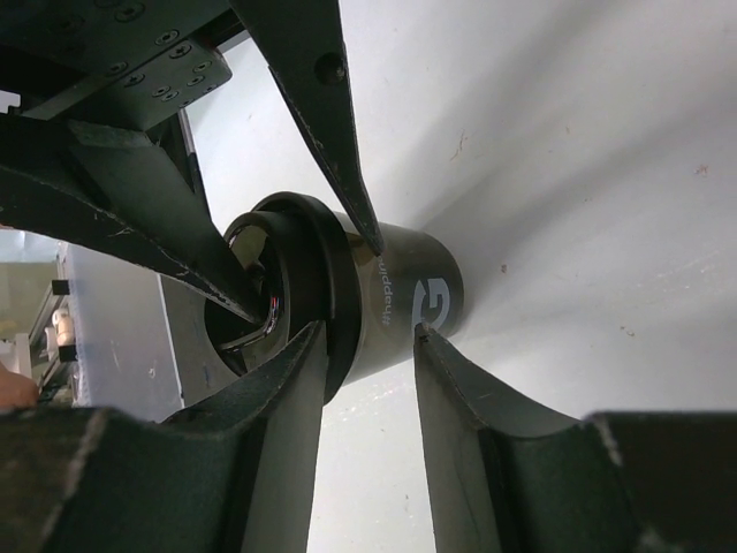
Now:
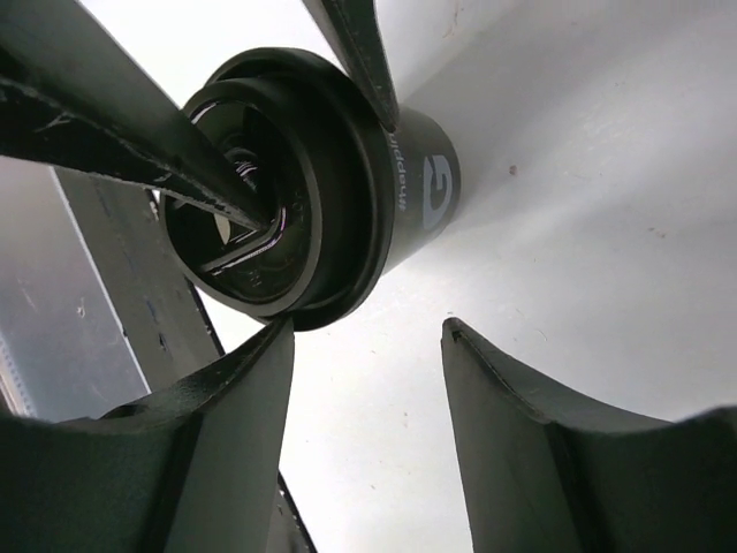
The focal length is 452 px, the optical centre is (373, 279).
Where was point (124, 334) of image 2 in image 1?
[182, 396]
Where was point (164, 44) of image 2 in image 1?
[247, 159]
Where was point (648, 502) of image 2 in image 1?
on the gripper
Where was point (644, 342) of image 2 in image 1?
hidden
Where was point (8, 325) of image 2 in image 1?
[95, 380]
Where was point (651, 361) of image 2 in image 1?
hidden
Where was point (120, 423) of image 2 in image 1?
on the gripper
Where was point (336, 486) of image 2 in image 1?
out of view
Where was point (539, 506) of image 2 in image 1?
on the gripper
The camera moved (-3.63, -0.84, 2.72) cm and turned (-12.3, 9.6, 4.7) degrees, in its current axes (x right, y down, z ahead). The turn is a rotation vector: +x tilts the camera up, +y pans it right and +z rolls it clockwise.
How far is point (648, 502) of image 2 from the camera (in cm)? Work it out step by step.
Match in image 1: it moves with the camera, so can't triangulate
Estimated depth: about 4.7 cm
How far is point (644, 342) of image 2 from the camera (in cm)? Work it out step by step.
Match in image 1: hidden, so can't triangulate
Estimated depth: about 17.8 cm
